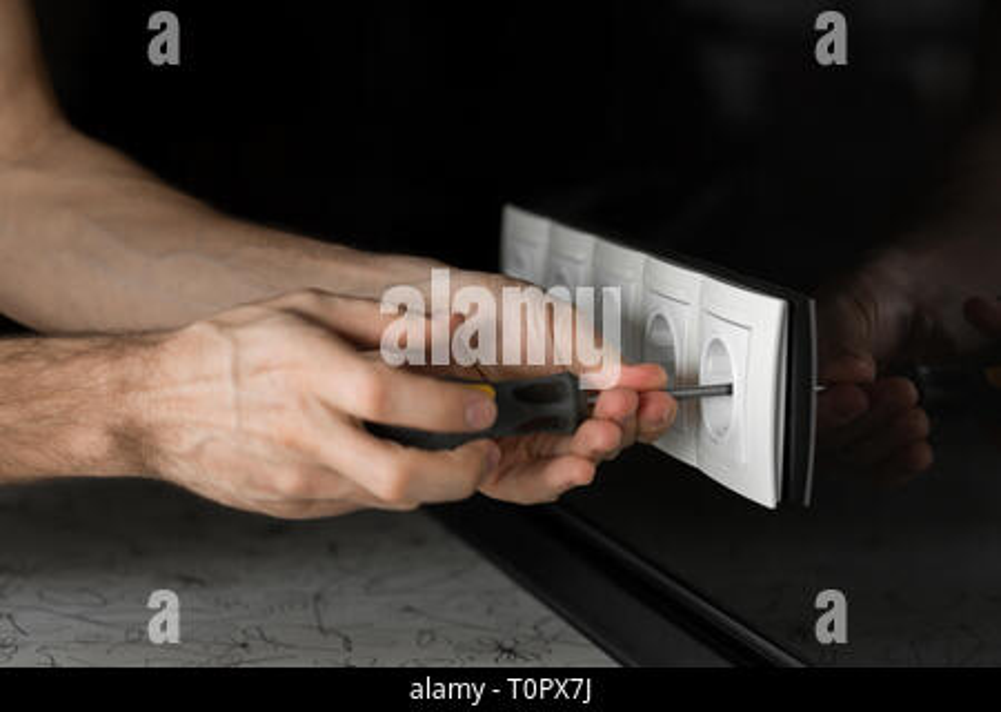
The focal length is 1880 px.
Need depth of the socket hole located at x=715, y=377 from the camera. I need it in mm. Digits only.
810
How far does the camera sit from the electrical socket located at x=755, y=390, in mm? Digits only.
777
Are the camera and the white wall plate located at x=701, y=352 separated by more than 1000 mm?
no
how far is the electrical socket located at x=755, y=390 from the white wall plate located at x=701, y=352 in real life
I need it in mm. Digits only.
48
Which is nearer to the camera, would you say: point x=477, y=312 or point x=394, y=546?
point x=477, y=312
